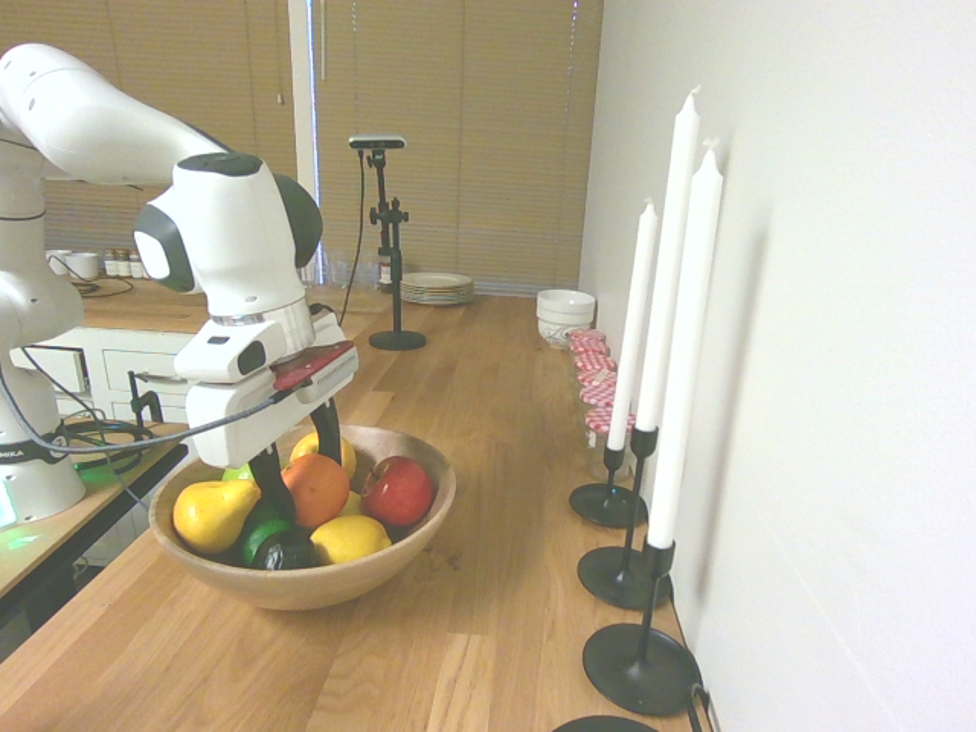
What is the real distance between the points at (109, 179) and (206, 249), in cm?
28.2
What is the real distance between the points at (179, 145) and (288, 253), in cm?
26.0
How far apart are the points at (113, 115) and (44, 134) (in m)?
0.073
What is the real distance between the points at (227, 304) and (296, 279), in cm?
6.5
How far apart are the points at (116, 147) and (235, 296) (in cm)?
28.7
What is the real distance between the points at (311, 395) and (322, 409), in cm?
3.4
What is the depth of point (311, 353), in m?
0.612
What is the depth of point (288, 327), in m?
0.542
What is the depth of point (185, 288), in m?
0.556
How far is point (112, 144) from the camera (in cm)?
64.5
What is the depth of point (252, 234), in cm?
50.2
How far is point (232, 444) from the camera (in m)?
0.520
